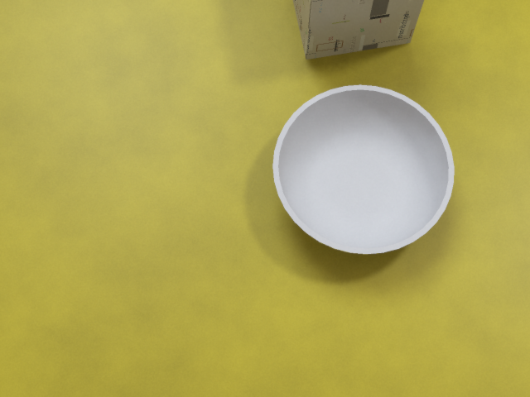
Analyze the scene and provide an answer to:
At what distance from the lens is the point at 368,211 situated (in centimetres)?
46.3

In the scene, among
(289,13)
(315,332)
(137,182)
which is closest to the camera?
(315,332)

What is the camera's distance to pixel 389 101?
46.4cm

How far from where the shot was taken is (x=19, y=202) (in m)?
0.47

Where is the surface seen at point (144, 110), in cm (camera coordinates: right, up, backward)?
(-7.2, 5.3, -48.8)

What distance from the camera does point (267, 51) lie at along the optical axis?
1.642 feet

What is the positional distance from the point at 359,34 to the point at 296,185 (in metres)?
0.10

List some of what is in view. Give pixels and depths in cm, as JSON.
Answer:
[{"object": "bowl", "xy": [363, 169], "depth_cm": 47.1}]

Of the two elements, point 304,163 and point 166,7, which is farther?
point 166,7

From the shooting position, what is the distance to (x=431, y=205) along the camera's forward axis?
17.68 inches

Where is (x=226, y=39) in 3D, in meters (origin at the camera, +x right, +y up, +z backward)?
(-0.024, 0.098, -0.503)

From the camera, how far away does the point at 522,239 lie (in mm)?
461

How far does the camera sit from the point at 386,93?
46.0 cm

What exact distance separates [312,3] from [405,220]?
0.13m

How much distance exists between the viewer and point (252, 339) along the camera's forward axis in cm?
44.3

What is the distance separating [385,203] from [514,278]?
0.08 m

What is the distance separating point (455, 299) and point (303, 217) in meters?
0.10

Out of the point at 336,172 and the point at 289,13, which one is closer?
the point at 336,172
